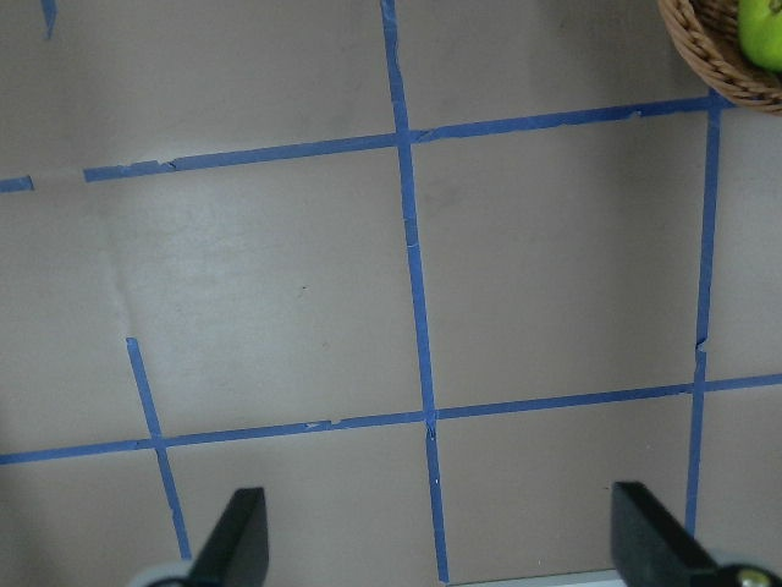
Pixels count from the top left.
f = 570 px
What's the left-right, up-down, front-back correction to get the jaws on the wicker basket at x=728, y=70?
right by 7.7 inches, then up by 7.0 inches, then forward by 8.4 inches
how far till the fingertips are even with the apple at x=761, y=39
8.8 inches
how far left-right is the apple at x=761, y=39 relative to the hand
right by 8.7 inches
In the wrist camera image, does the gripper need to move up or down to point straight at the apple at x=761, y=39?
up
